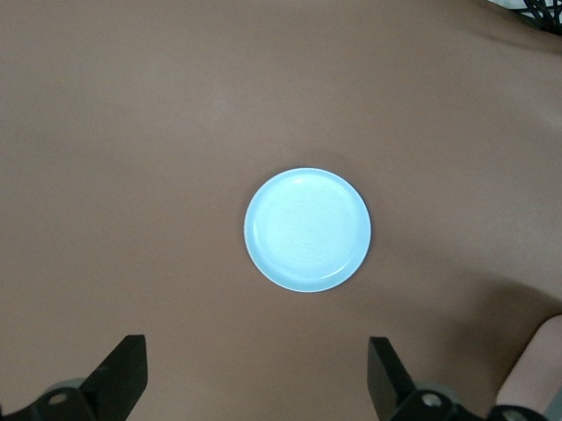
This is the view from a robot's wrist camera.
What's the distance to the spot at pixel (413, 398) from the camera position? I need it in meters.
Approximately 0.107 m
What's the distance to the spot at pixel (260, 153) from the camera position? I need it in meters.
Approximately 0.572 m
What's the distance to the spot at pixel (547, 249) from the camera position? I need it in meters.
Approximately 0.534 m
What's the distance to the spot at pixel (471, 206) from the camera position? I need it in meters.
Approximately 0.542 m
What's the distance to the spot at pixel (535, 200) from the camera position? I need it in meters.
Approximately 0.530 m
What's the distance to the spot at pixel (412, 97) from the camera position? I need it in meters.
Approximately 0.539 m
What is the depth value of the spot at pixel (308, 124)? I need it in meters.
Approximately 0.560 m
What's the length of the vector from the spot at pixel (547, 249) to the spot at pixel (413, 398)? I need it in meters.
Approximately 0.548 m
